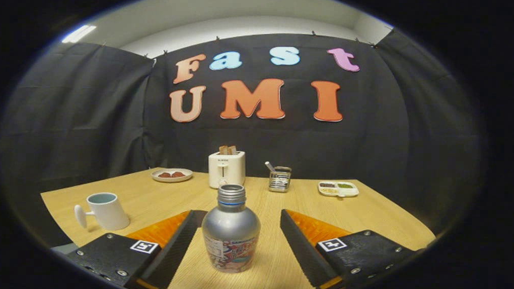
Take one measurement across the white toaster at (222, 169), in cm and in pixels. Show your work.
Actual span ≈ 15.1 cm
Edge pixels: (209, 170), (245, 169)
Apparent span = √((245 − 209)² + (170 − 169)²) = 36 px
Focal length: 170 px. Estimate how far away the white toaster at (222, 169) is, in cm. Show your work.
Depth = focal length × actual span / apparent span = 170 × 15.1 / 36 = 71.3 cm
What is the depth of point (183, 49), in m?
1.030
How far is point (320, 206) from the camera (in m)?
0.455
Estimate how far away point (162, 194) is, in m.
0.562
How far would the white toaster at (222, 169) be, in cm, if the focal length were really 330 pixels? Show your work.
Depth = focal length × actual span / apparent span = 330 × 15.1 / 36 = 138.4 cm
